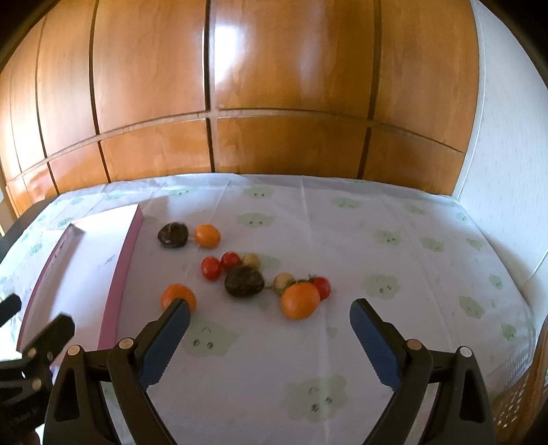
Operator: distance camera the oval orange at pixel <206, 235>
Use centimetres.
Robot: 28.4
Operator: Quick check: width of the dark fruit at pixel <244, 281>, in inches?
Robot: 1.8
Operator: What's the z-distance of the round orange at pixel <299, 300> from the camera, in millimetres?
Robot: 200
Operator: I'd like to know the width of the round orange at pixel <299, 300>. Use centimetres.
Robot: 4.1
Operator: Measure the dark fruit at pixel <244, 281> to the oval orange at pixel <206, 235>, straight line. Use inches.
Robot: 3.8
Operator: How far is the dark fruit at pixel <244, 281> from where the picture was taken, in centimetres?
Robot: 22.9
